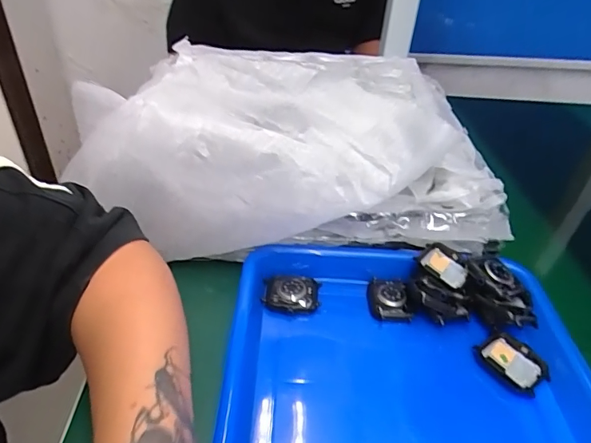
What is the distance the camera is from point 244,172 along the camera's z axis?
35.4 centimetres

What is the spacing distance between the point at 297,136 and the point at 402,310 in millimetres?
164

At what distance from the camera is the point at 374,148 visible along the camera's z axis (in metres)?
0.357

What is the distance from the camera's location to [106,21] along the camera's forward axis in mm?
1359

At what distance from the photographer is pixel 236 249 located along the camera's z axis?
384 mm

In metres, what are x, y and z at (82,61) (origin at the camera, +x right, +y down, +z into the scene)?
(-0.685, -0.517, 1.410)

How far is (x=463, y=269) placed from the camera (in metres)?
0.386

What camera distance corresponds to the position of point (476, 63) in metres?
1.254

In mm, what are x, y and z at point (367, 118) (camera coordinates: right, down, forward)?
(60, -86, 374)

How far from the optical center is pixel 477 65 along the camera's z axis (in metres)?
1.270

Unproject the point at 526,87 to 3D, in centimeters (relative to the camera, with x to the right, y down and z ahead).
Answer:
(68.5, -39.8, 133.7)

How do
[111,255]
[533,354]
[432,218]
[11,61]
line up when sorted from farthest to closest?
[11,61], [432,218], [533,354], [111,255]

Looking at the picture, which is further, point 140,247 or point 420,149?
point 420,149

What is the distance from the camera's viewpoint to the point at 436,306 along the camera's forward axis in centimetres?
35.1

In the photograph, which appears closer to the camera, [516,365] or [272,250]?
[516,365]

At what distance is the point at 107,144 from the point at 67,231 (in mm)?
101

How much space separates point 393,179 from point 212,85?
169mm

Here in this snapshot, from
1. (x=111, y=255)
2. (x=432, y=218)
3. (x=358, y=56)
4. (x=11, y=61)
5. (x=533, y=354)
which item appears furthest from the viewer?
(x=11, y=61)

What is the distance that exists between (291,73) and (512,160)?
64.7 cm

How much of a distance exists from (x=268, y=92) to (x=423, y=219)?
6.80 inches

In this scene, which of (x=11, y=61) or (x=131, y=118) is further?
(x=11, y=61)

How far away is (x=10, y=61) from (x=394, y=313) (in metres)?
1.129

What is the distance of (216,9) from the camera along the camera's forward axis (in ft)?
3.469
